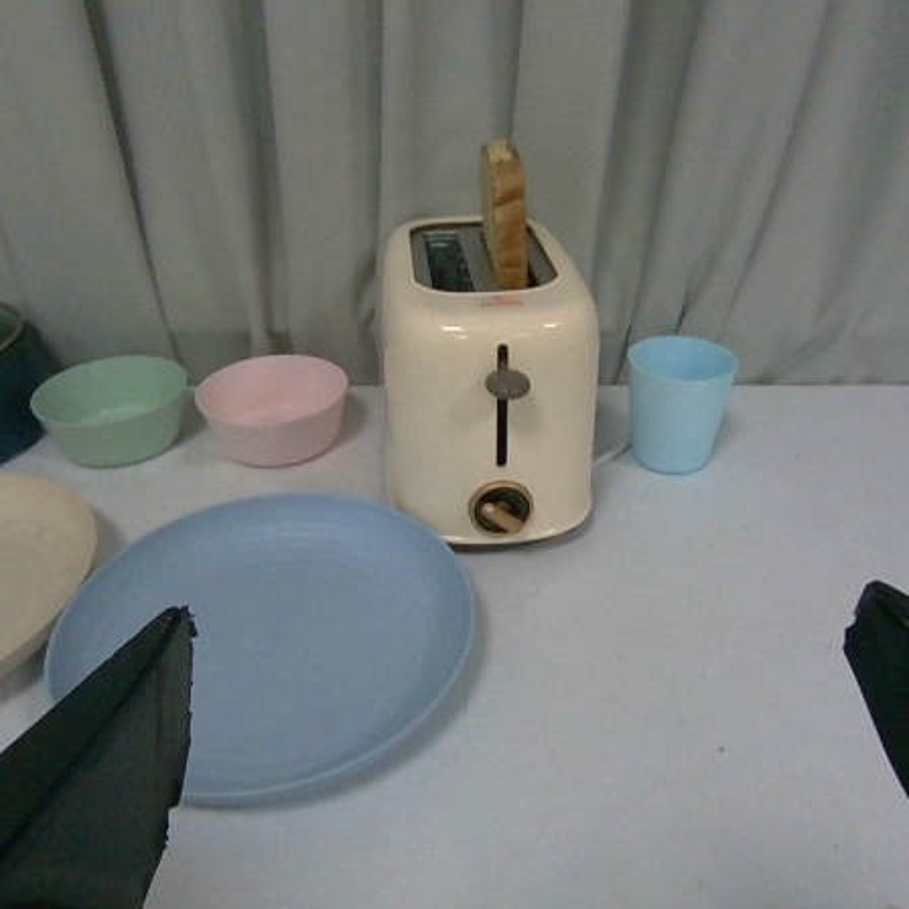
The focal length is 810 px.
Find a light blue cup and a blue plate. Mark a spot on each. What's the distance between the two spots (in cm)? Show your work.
Light blue cup: pixel (662, 433), depth ≈ 57.9 cm
Blue plate: pixel (333, 609), depth ≈ 47.3 cm
Difference in the image plane ≈ 24.6 cm
Depth difference = 57.9 - 47.3 = 10.6 cm
Total distance = √(difference in the image plane² + depth difference²) = √(24.6² + 10.6²) = 26.8 cm
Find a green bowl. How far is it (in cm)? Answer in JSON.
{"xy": [100, 433], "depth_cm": 59.5}
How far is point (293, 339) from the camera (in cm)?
67.9
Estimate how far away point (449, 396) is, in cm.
46.0
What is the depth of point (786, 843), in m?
0.350
